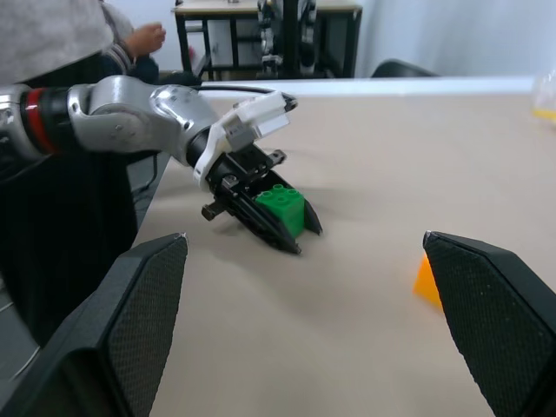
(1) Pick the nearer of the point at (x=128, y=112) and the point at (x=366, y=205).
Solution: The point at (x=128, y=112).
(2) which of the point at (x=496, y=353) and the point at (x=345, y=289) does the camera see from farther away
Solution: The point at (x=345, y=289).
(3) How far are the point at (x=386, y=225) and the point at (x=345, y=289) from each other? (in centimeters)
Solution: Approximately 9.0 centimeters.
(4) From this vantage point, how far off is the point at (x=386, y=225)? (in centimeters)
Solution: Approximately 31.4 centimeters.
(5) Could you check if the point at (x=275, y=168) is closer to the camera than 30 centimeters? Answer yes or no.
Solution: No.
(6) At what distance from the camera does the point at (x=374, y=182) appear? (in centimeters)
Solution: Approximately 37.8 centimeters.
